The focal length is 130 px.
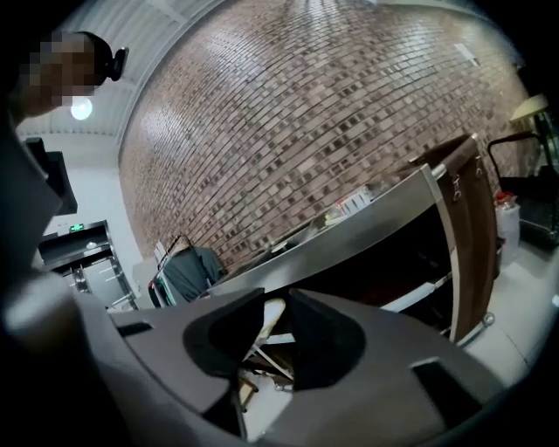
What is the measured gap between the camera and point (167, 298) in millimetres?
859

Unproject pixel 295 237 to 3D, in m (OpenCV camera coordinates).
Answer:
(0.060, 0.055, 0.500)

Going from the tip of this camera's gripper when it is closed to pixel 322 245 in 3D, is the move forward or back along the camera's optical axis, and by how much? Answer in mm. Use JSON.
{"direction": "forward", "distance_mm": 157}

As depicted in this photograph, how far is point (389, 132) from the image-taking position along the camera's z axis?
518 millimetres

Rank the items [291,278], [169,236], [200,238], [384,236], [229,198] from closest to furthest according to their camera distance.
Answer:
[384,236] < [291,278] < [229,198] < [200,238] < [169,236]

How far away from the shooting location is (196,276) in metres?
0.847

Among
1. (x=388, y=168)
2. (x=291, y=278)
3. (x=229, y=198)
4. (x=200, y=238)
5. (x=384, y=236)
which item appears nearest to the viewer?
(x=384, y=236)

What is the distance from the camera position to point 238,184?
2.835 ft

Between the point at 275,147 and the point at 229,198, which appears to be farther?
the point at 229,198

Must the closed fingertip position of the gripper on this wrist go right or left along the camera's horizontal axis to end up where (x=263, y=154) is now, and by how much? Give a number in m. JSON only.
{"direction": "left", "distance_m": 0.097}

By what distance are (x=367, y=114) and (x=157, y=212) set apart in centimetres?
227.5

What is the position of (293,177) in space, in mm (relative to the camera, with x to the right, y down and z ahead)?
(80, -262, 740)

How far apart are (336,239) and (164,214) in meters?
1.811

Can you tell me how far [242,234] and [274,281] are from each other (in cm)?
66.9

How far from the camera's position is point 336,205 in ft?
2.003

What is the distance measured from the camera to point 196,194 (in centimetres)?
101.5

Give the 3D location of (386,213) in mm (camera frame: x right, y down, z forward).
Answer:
(200, -17, 208)

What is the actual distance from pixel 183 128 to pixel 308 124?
119.0 cm

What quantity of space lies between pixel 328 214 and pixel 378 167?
392mm

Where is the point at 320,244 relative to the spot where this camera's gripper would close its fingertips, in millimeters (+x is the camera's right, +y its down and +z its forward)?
(91, -7, 157)

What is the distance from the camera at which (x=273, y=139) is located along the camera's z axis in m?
0.727

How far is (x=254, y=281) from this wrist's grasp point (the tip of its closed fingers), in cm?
26.6

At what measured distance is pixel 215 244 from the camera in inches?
41.33

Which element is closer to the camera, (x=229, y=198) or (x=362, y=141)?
(x=362, y=141)

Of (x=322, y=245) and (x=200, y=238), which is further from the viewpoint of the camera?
(x=200, y=238)

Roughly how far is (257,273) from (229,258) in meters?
0.799

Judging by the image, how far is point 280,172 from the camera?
0.757 meters
